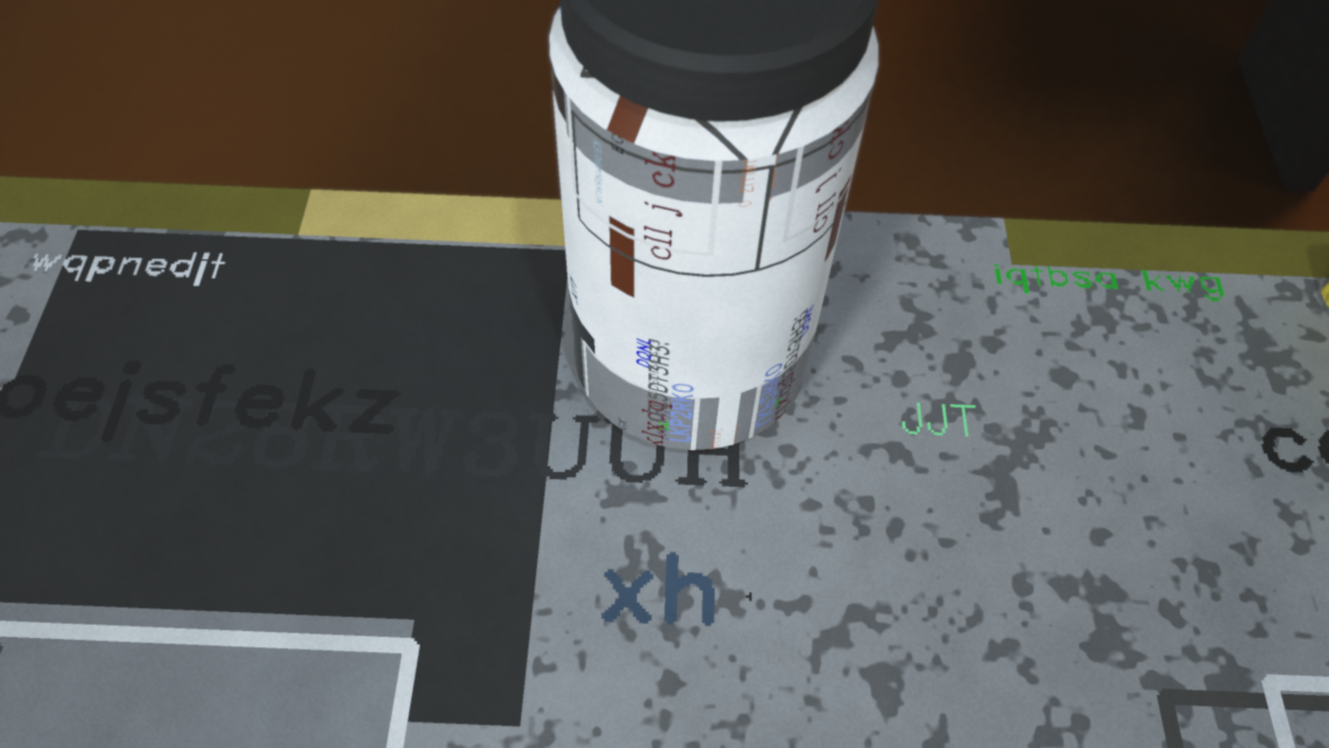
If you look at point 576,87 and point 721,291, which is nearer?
point 576,87

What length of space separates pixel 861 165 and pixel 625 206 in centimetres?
112.4

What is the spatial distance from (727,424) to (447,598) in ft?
0.264

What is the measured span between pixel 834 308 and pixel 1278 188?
1189mm

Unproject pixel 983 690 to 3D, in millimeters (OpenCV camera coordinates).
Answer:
(75, 74, 262)

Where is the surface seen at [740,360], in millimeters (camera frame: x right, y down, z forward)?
(18, -3, 257)

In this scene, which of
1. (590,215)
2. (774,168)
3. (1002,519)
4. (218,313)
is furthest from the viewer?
(218,313)

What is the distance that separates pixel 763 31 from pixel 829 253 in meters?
0.069

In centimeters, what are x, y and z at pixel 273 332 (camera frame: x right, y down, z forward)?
(-10.9, -1.2, 31.3)

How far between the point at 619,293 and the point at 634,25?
6.8 cm

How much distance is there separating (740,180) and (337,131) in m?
1.198

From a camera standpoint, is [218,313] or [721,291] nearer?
[721,291]

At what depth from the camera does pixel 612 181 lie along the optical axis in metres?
0.215

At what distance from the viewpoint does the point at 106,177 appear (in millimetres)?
1262

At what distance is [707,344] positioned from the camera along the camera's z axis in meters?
0.249

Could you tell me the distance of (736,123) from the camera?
0.655ft

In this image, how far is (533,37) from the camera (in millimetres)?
1406

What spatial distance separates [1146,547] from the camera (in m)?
0.283

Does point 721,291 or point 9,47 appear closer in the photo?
point 721,291

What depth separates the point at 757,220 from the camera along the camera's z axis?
0.216 m

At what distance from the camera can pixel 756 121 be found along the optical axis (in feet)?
0.656

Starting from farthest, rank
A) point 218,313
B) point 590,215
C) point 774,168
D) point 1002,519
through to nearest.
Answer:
1. point 218,313
2. point 1002,519
3. point 590,215
4. point 774,168

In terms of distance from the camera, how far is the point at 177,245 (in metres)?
0.330
